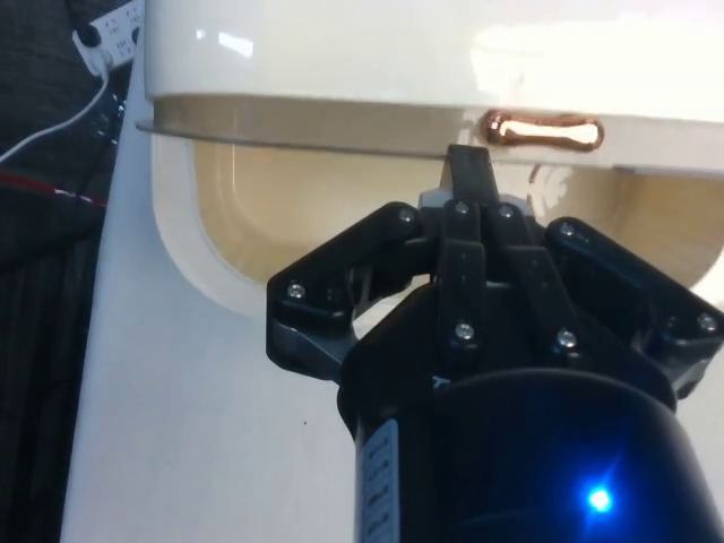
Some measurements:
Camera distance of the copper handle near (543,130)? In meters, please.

0.247m

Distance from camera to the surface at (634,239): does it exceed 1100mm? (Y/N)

N

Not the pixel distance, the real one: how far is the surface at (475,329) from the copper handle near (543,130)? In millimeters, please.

134mm

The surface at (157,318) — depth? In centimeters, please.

54.5cm

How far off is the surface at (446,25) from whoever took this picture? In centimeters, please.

24.1cm

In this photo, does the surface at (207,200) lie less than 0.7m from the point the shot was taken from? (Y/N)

Y

